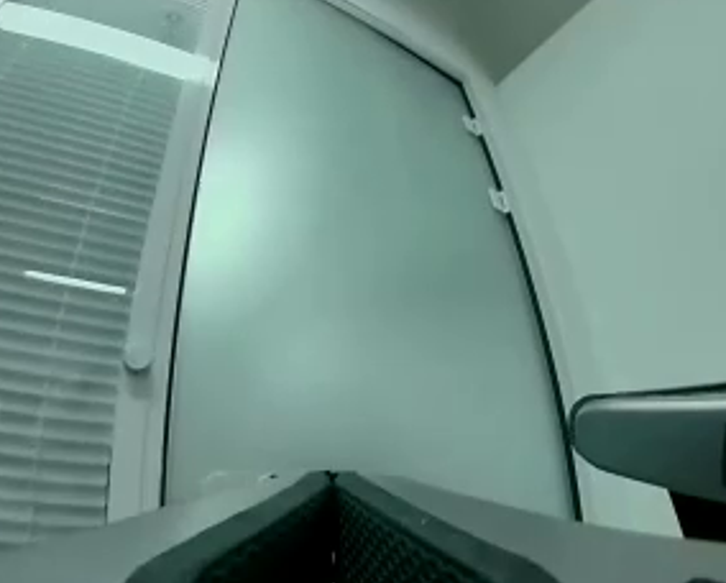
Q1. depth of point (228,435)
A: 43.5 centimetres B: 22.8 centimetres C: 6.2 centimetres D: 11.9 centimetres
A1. A

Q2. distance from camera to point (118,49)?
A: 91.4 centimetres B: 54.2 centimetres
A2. B

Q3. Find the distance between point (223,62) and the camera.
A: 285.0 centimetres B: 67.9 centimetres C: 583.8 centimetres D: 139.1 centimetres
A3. B

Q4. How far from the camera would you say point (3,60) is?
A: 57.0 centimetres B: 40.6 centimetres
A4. B

